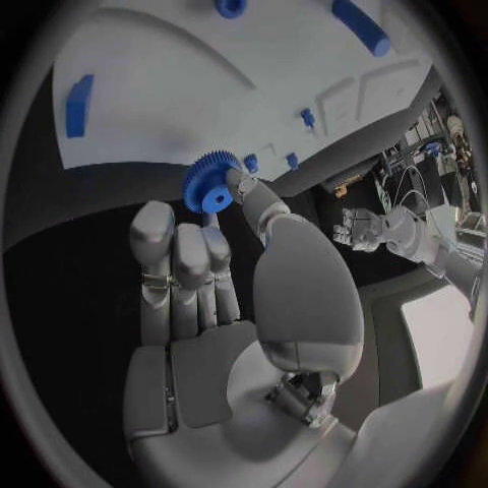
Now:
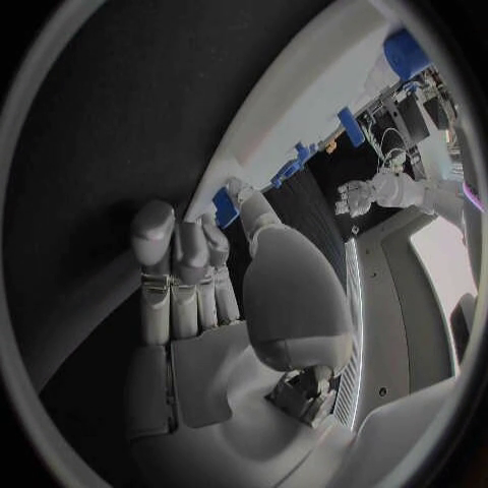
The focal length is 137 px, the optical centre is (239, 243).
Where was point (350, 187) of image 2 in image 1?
[358, 215]
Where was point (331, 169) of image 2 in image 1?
[337, 215]
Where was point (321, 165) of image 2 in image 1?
[327, 208]
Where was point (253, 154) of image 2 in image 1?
moved
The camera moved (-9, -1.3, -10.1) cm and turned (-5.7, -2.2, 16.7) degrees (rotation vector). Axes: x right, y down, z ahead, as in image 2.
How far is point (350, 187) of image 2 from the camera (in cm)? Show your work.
In image 1: (358, 215)
Lens distortion: too large to triangulate
Estimated depth ~ 31.4 cm
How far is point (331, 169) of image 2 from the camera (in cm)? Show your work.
In image 1: (337, 215)
Lens distortion: too large to triangulate
Estimated depth ~ 213.5 cm
